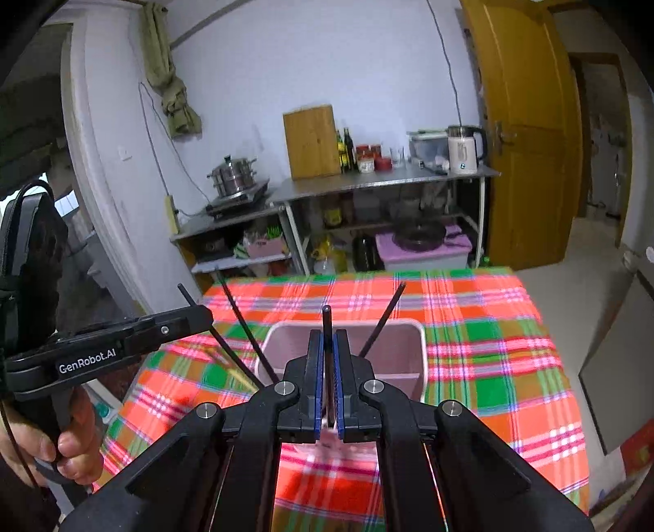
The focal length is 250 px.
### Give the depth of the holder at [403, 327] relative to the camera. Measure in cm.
22.4 centimetres

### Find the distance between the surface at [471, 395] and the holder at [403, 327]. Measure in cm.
16.1 centimetres

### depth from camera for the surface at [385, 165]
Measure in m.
1.336 metres

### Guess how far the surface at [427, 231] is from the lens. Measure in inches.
51.2 inches

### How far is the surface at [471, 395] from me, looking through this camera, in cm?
25.8 centimetres

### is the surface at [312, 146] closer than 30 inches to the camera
No

